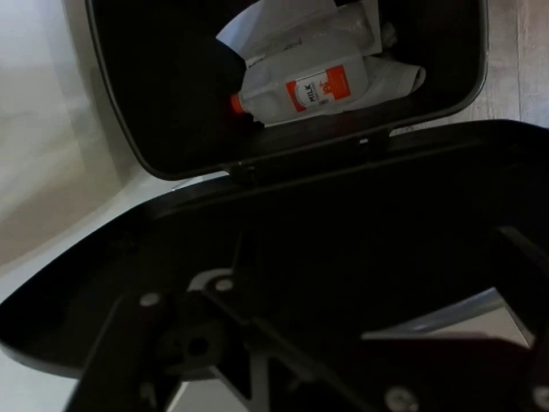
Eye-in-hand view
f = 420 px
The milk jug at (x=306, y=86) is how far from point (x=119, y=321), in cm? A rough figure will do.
69 cm
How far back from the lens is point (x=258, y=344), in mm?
93 mm
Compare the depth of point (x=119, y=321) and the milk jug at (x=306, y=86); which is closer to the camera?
point (x=119, y=321)
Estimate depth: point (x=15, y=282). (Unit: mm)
412 mm
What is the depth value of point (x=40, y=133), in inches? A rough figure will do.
18 in
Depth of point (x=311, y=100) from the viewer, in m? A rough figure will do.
0.75 m
